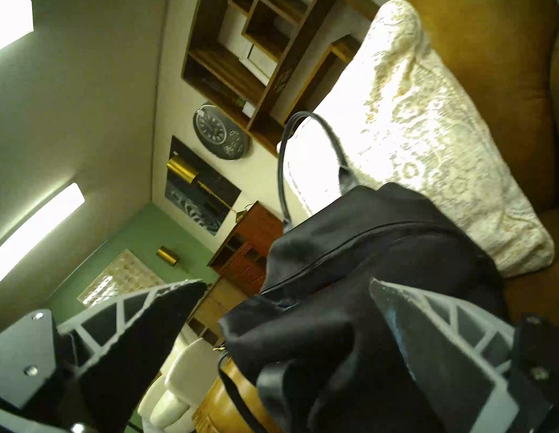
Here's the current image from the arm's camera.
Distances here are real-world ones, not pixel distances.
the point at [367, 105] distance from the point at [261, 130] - 1.79 m
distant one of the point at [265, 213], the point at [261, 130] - The point at [265, 213]
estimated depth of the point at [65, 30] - 1.27 m
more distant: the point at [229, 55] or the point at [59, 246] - The point at [59, 246]
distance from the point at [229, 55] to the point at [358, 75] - 1.81 m
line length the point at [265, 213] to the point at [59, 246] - 2.63 m
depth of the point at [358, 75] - 0.34 m
